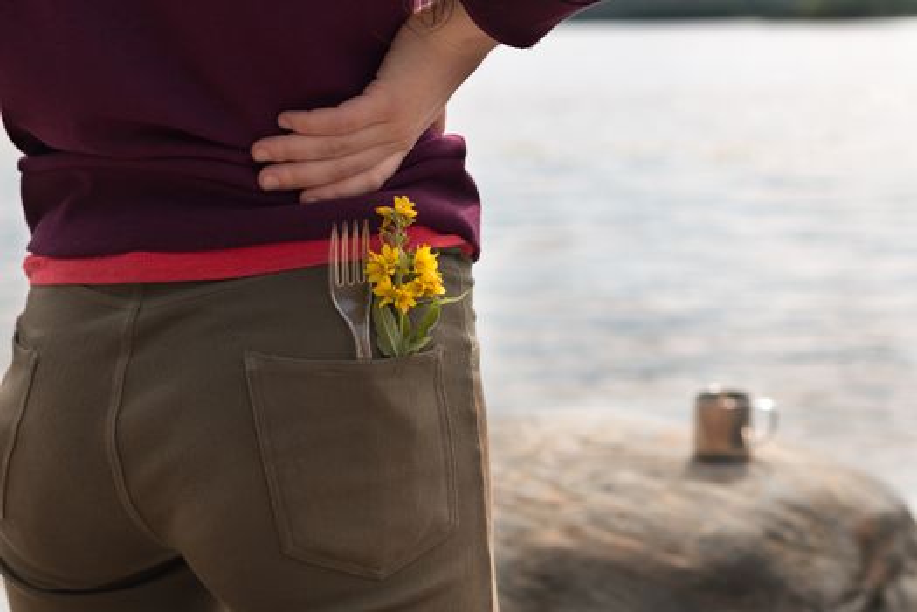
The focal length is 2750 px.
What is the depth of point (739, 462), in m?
4.291
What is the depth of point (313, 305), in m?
1.792
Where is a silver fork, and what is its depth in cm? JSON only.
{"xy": [351, 284], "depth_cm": 179.6}
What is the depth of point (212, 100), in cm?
180.9
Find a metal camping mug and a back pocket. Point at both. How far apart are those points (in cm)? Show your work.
Metal camping mug: at (730, 424), depth ≈ 432.8 cm
Back pocket: at (355, 457), depth ≈ 177.5 cm
Offset across the image ≈ 50.4 cm
Depth offset = 432.8 − 177.5 = 255.3 cm
Distance = √(offset across the image² + depth offset²) = √(50.4² + 255.3²) = 260.2 cm
